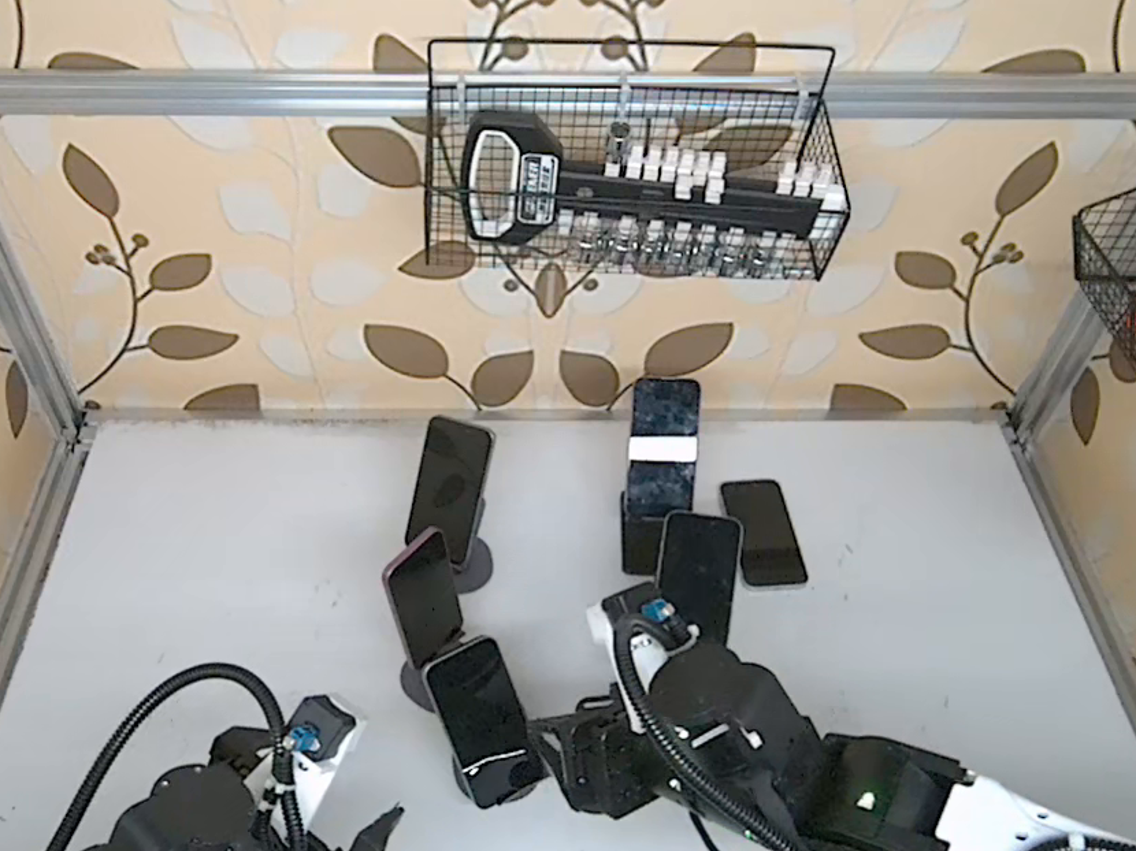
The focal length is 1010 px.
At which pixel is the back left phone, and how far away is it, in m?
(453, 464), 1.001 m
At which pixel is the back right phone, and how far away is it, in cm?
(665, 415), 103.0 cm
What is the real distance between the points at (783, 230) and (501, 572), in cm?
44.8
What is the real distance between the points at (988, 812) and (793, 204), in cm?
52.5
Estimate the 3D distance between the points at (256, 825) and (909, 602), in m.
0.751
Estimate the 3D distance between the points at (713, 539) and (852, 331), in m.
0.402
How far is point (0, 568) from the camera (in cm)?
114.6
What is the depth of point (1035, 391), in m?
1.207
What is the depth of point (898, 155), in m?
0.993
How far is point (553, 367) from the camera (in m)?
1.222
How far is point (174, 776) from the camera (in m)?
0.543
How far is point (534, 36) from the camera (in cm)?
91.2
